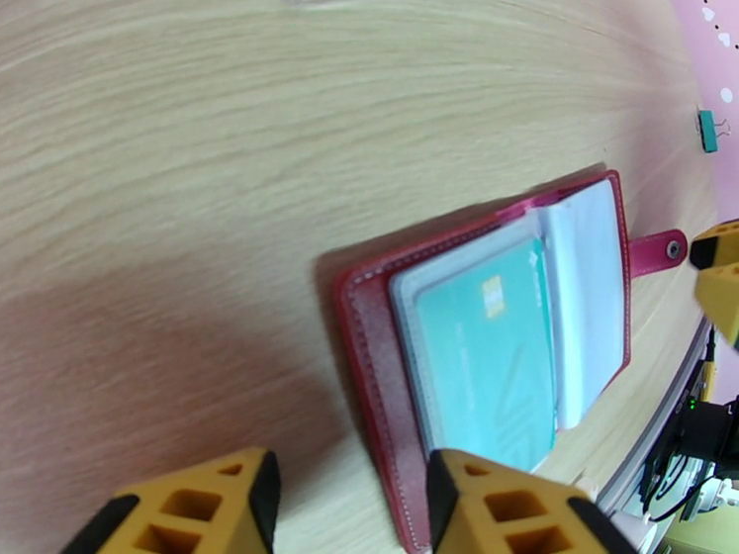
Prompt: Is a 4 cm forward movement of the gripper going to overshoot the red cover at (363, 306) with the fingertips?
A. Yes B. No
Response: A

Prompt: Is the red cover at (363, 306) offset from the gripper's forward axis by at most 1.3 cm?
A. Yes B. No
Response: B

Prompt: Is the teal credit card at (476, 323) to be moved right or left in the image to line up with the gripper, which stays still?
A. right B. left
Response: B

